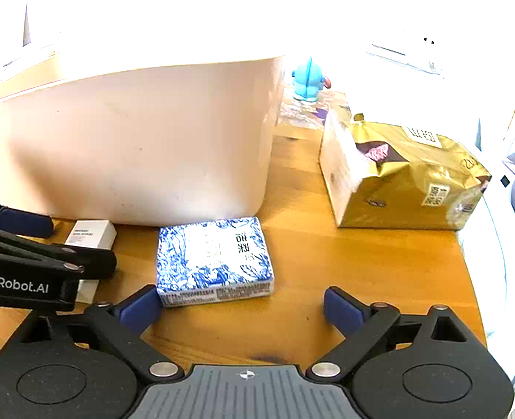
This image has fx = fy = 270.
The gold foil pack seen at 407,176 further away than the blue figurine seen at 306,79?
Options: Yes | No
No
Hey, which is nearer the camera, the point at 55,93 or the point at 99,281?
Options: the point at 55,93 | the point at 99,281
the point at 55,93
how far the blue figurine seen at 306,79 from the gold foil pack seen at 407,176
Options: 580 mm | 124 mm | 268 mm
268 mm
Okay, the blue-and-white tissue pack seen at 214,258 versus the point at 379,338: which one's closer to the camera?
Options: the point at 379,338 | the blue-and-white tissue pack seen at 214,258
the point at 379,338
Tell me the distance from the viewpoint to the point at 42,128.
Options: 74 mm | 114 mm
114 mm
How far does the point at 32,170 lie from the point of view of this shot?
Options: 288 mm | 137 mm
137 mm
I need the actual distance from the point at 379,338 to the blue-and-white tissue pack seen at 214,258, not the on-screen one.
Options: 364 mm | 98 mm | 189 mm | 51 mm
98 mm
